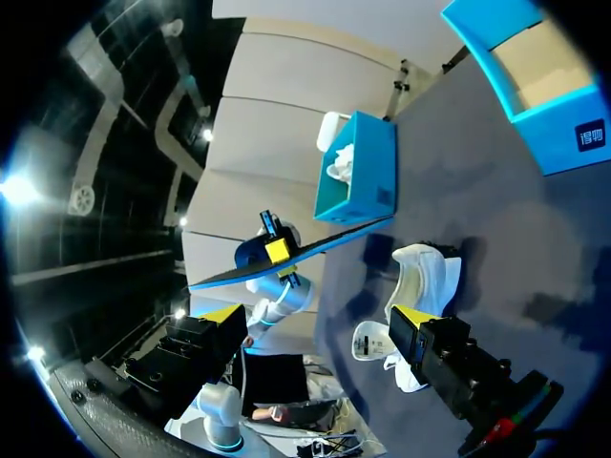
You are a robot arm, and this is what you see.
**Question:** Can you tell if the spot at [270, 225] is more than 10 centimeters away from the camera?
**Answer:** Yep

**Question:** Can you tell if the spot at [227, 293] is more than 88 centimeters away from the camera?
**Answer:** Yep

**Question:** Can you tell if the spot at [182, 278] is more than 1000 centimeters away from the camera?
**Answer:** Nope

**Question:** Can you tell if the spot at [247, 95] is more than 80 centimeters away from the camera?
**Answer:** Yep

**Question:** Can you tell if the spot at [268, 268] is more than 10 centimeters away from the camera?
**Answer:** Yep

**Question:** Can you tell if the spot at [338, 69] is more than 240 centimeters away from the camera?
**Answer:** Nope

